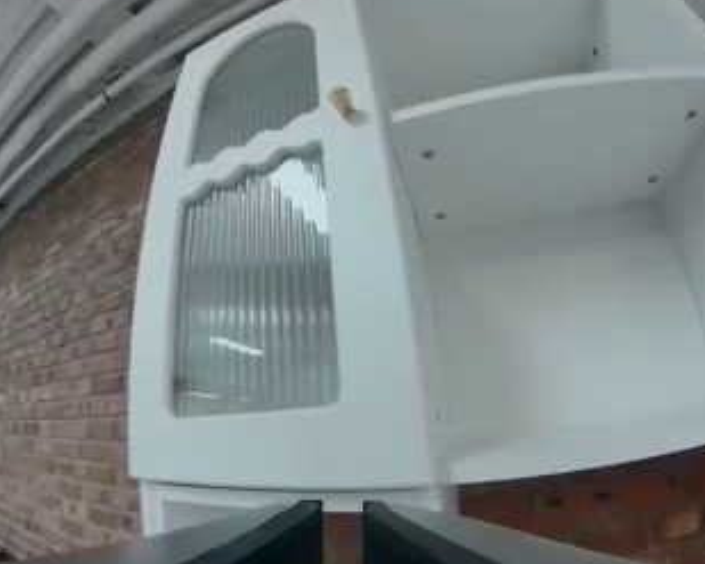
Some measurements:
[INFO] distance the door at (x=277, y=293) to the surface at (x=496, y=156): 28.4 cm
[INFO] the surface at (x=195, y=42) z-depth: 104.1 cm
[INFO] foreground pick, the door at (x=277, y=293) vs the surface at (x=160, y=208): the door at (x=277, y=293)
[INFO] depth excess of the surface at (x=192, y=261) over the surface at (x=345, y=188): 4.7 cm
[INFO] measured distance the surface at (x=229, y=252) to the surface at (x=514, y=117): 31.4 cm
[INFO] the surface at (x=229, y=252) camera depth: 33.1 cm
